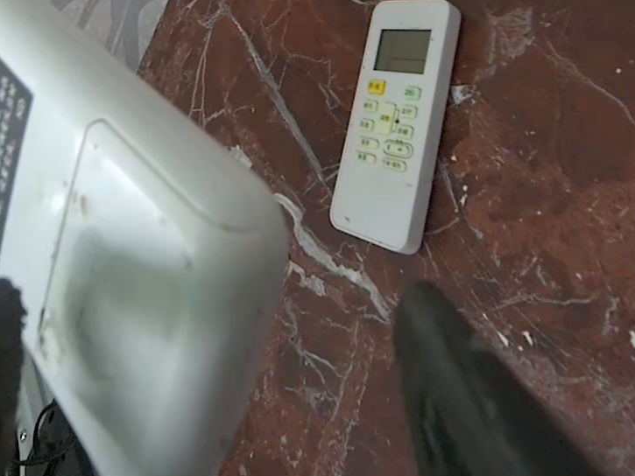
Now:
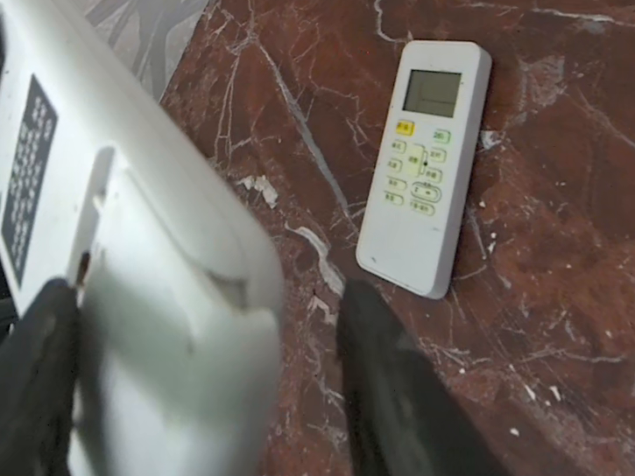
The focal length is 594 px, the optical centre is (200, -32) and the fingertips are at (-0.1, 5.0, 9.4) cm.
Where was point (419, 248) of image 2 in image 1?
[393, 204]
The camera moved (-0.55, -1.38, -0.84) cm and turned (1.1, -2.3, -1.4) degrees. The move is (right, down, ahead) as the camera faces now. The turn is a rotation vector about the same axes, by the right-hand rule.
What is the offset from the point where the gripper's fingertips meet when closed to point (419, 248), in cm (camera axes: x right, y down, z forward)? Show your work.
Same point in image 1: (393, 204)
Lens distortion: small, but non-square pixels can throw off triangulation
Depth by eye ≈ 31.6 cm
Right of the camera ≈ 11.7 cm
Down from the camera ≈ 14.0 cm
Offset = (right, down, depth) - fingertips = (11.7, 14.0, 31.6) - (-0.1, 5.0, 9.4) = (11.8, 9.0, 22.2) cm
Between the fingers? no
